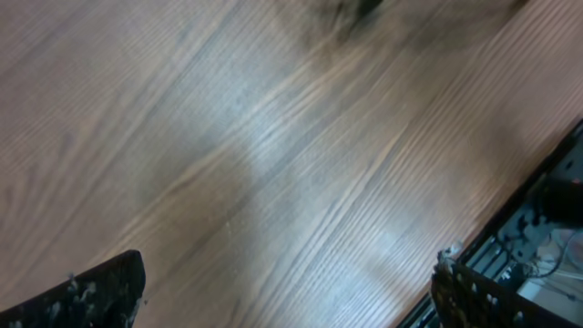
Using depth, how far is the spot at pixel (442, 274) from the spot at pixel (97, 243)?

38.2 centimetres

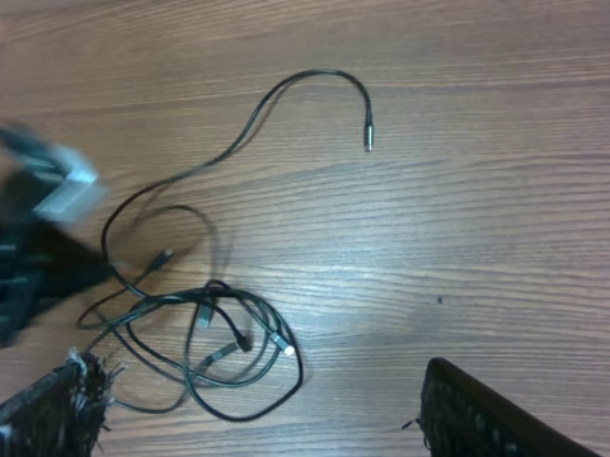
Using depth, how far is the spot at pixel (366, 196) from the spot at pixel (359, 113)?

10.1 centimetres

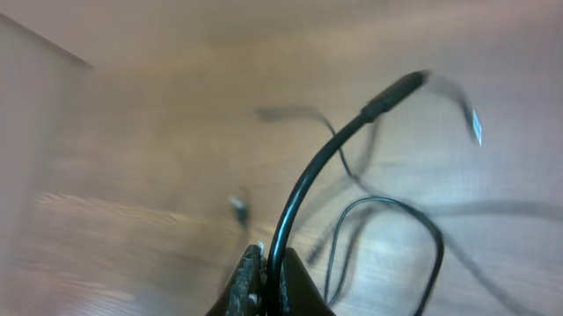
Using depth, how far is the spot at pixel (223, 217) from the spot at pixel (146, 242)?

18.6 centimetres

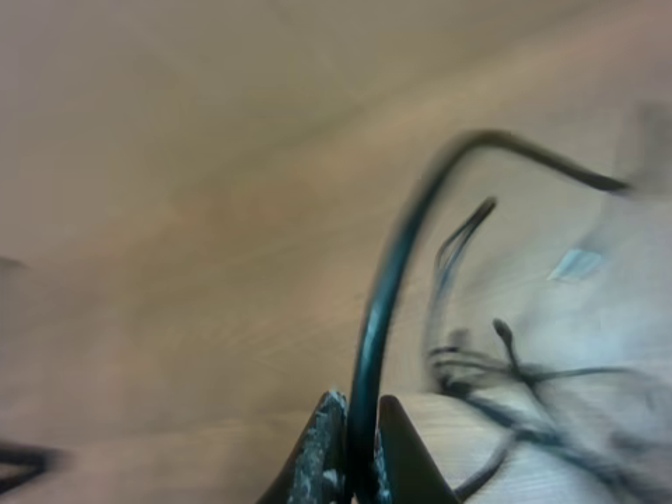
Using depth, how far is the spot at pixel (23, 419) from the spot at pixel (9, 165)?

45.4 centimetres

